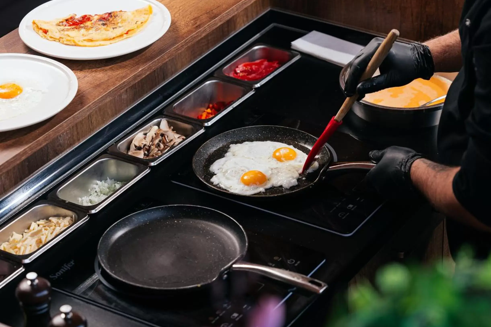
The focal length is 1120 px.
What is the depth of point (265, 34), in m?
2.602
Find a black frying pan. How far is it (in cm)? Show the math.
Pixel: (181, 250)
Opposite edges: (99, 241), (326, 284)
Apparent size = √((326 − 99)² + (284 − 241)²) = 231 px
Physical size ≈ 39.2 cm
Depth = focal length × physical size / apparent size = 1120 × 39.2 / 231 = 190.1 cm
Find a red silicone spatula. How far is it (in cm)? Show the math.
Pixel: (352, 98)
Opposite edges: (301, 171), (397, 30)
Apparent size = √((397 − 301)² + (171 − 30)²) = 171 px
Physical size ≈ 31.3 cm
Depth = focal length × physical size / apparent size = 1120 × 31.3 / 171 = 205.0 cm
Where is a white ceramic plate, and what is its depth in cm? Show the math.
Pixel: (95, 7)
Opposite edges: (19, 30), (171, 17)
Apparent size = √((171 − 19)² + (30 − 17)²) = 153 px
Physical size ≈ 28.1 cm
Depth = focal length × physical size / apparent size = 1120 × 28.1 / 153 = 205.7 cm
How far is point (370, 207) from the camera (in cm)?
201.6
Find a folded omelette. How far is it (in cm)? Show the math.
Pixel: (93, 27)
Opposite edges: (35, 32), (148, 21)
Apparent size = √((148 − 35)² + (32 − 21)²) = 114 px
Physical size ≈ 20.4 cm
Depth = focal length × physical size / apparent size = 1120 × 20.4 / 114 = 200.4 cm
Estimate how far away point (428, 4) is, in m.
2.473
